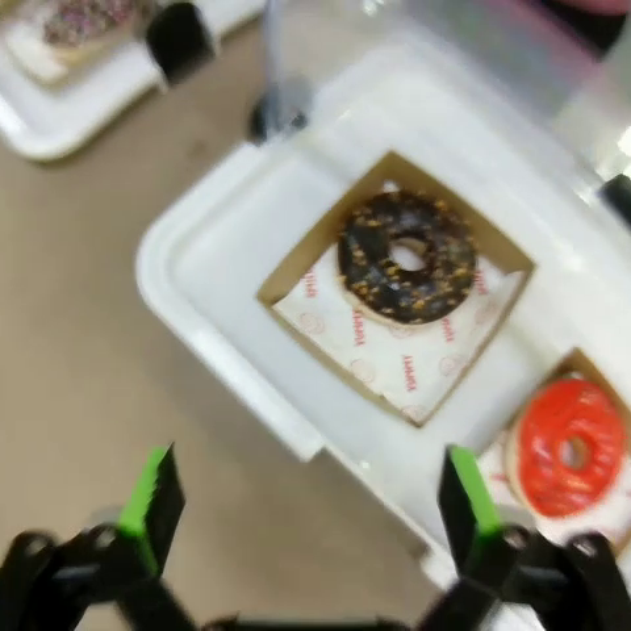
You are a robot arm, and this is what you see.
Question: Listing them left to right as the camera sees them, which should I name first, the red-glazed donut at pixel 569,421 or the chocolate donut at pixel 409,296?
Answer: the chocolate donut

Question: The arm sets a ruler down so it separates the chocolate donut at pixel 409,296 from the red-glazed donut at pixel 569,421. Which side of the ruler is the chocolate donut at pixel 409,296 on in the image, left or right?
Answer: left

